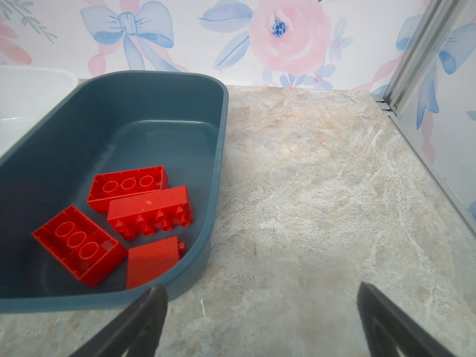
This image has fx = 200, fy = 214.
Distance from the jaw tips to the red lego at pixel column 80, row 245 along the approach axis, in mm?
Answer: 59 mm
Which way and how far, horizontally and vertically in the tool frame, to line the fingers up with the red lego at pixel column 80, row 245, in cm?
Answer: 14.0 cm left, 2.7 cm down
